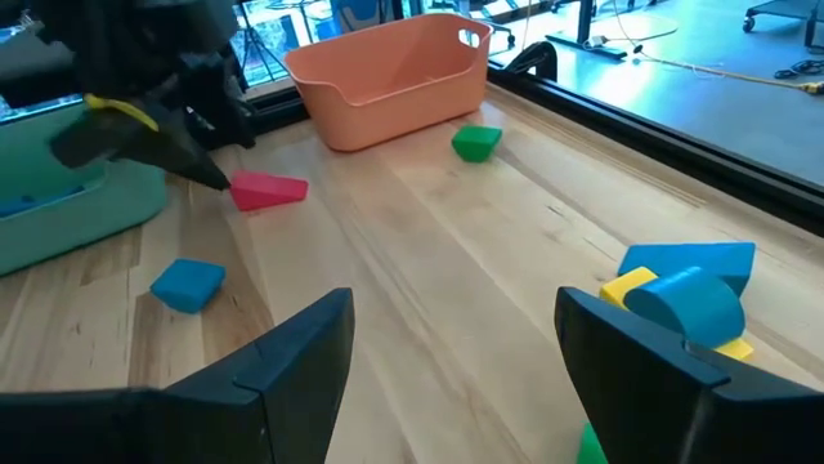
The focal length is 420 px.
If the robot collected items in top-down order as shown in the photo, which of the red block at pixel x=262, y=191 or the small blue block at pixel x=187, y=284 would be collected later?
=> the small blue block
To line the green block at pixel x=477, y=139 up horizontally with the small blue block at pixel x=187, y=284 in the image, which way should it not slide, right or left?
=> right
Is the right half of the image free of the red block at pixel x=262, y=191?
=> yes
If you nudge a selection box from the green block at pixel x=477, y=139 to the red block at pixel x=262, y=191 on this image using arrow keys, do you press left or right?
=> left
